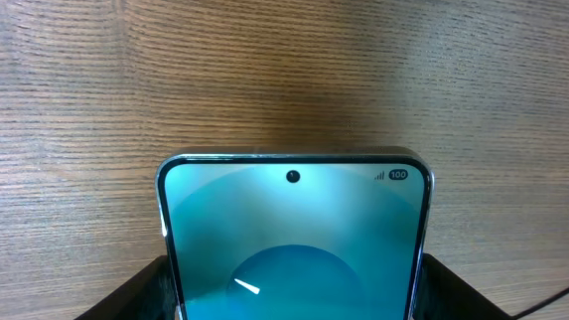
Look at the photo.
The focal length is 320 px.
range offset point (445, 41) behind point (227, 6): 2.6 cm.
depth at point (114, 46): 12.3 cm.
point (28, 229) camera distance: 15.7 cm.
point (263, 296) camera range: 9.3 cm.
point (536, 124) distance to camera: 19.1 cm.
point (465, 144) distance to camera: 18.8 cm.
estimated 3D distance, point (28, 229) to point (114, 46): 10.2 cm.
